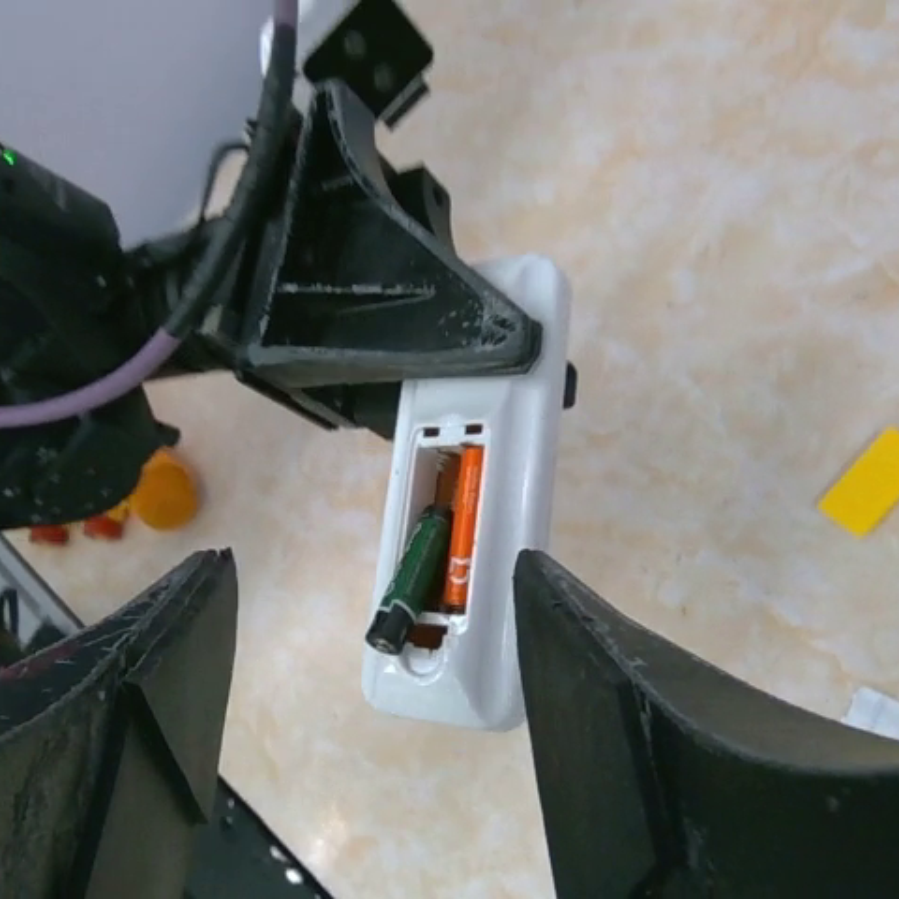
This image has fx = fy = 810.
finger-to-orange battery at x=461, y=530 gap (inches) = 2.6
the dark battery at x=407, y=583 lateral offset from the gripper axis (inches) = right: 0.3
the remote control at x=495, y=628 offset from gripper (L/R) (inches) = right: 1.2
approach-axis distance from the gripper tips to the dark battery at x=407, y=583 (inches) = 1.2
